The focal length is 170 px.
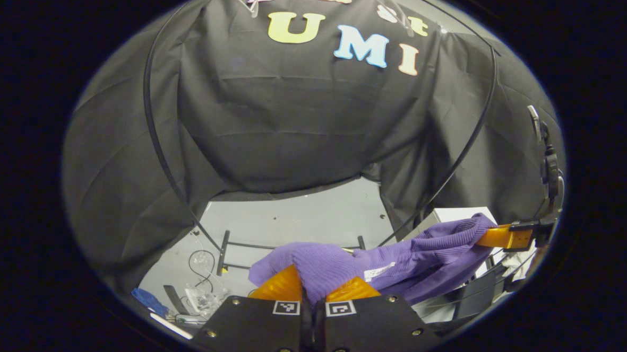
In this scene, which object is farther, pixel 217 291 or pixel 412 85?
pixel 412 85

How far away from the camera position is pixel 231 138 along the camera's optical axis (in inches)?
39.12

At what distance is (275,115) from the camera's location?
957mm

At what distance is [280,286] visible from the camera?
0.293 feet

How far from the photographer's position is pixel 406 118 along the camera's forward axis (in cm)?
104.8

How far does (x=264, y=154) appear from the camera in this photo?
1112 millimetres

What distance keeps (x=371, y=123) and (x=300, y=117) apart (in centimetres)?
49.3

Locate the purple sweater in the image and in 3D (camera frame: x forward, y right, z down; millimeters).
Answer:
[395,260], at (163, 99, 114)

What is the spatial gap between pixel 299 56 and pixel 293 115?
1.420ft

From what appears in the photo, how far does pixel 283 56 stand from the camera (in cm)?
73.1

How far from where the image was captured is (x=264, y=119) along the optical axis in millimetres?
960

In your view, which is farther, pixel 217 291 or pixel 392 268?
pixel 217 291

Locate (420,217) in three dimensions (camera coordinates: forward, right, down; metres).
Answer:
(1.091, 0.834, 0.366)

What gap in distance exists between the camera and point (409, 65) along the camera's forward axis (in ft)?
2.51

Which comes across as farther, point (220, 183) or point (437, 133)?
point (220, 183)

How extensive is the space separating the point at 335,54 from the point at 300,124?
568 mm

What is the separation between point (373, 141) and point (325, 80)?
2.000ft

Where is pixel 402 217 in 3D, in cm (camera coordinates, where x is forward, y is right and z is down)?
(122.3, 73.7, 38.9)
